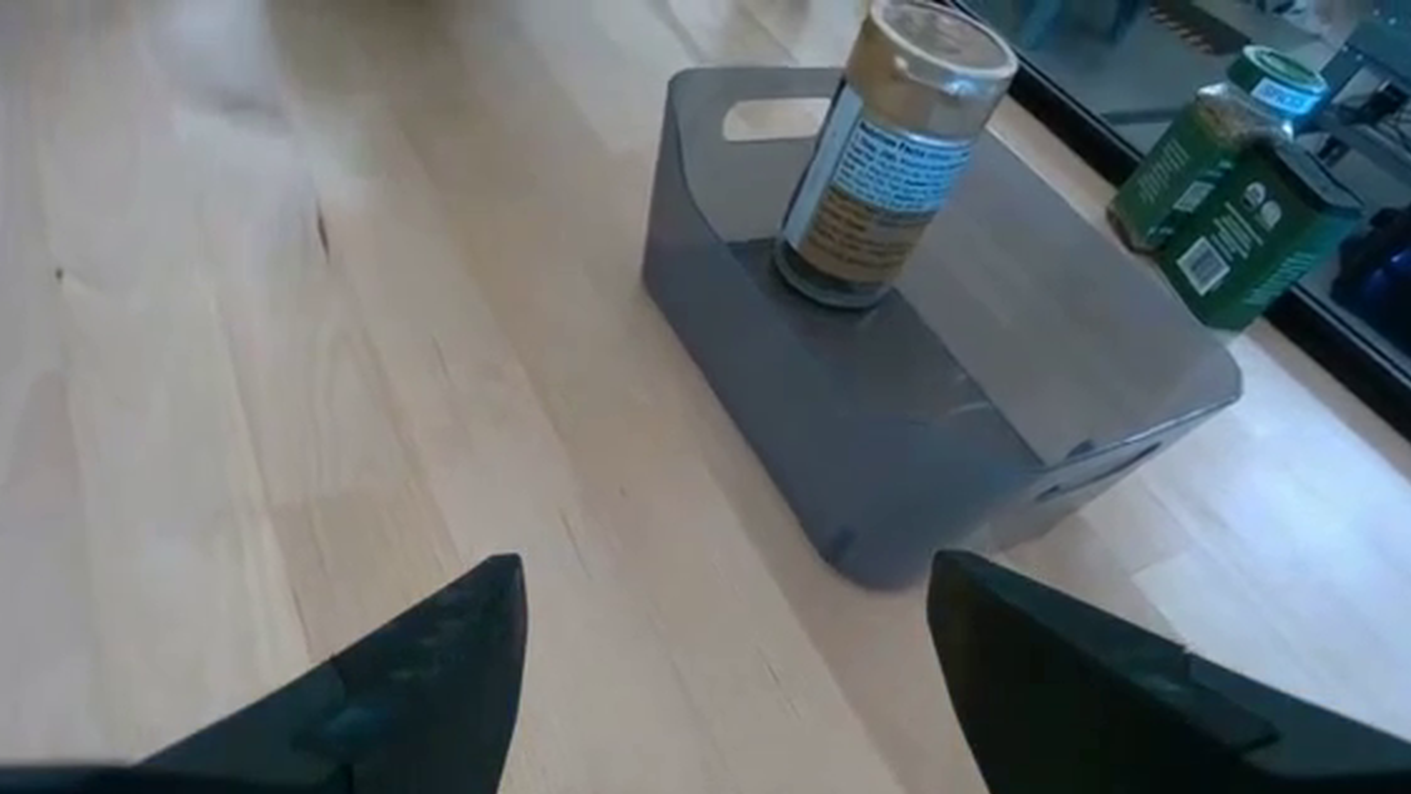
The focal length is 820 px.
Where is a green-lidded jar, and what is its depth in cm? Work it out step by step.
Position in the image: (1274, 222)
Endpoints: (1213, 194), (1296, 277)
Size in pixels = sqrt((1296 - 1213)^2 + (277 - 194)^2) = 117 px
Actual size: about 6.1 cm
Distance from the camera = focal length * actual size / size in pixels = 820 * 6.1 / 117 = 42.8 cm
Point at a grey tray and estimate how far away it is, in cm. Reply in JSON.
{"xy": [1038, 353], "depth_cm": 33.6}
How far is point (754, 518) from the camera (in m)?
0.286
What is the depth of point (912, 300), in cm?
38.2
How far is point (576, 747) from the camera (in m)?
0.223
